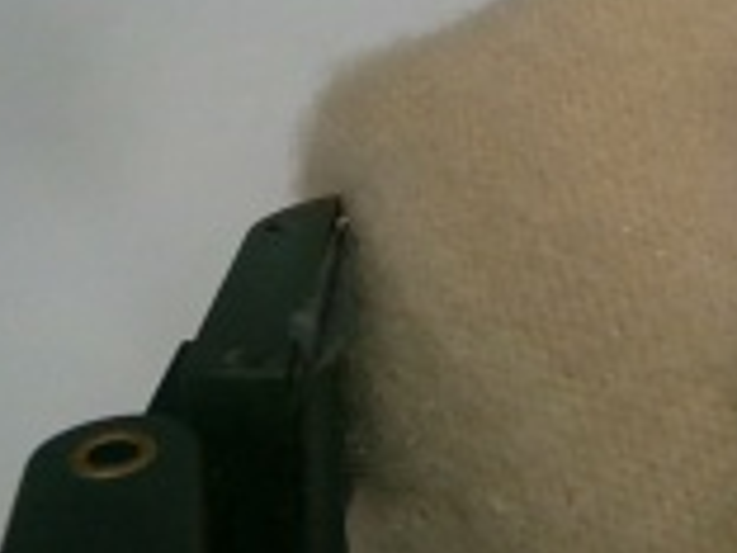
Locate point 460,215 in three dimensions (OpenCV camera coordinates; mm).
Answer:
(8, -5, 88)

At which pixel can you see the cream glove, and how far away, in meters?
(635,276), 0.082 meters

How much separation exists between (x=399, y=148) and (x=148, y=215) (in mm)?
139

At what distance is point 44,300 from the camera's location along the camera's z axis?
217mm

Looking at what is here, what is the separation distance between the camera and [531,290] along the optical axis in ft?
0.276

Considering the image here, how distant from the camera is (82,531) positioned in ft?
0.207

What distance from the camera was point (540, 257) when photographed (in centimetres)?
8.4

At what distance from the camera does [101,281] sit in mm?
218

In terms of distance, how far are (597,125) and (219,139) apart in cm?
15.5

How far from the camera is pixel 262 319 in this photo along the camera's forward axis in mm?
79

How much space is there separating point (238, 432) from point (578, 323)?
0.028 metres

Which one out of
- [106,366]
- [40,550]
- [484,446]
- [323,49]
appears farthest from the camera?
[323,49]

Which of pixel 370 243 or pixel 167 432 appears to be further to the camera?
pixel 370 243

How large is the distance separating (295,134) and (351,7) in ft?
0.128

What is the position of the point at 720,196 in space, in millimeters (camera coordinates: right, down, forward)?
(30, -7, 85)

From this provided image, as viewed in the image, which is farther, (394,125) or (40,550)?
(394,125)

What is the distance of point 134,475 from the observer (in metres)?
0.068

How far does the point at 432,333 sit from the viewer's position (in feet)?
0.286
